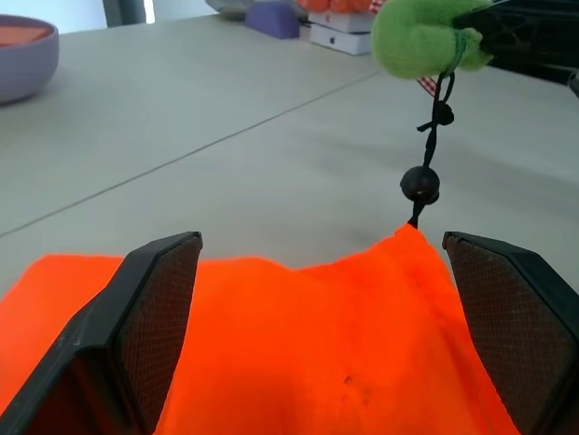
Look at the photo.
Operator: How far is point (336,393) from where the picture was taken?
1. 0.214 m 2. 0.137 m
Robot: 2
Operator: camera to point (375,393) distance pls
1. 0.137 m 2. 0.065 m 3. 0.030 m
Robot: 1
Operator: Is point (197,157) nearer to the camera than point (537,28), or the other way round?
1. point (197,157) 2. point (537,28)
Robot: 2
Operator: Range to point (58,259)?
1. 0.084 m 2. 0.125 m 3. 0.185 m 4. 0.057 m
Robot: 3
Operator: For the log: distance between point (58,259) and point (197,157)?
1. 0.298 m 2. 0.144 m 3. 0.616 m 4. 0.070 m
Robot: 2
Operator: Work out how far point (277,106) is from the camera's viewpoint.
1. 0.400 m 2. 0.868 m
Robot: 1
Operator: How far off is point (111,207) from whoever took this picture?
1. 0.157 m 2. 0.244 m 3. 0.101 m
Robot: 2
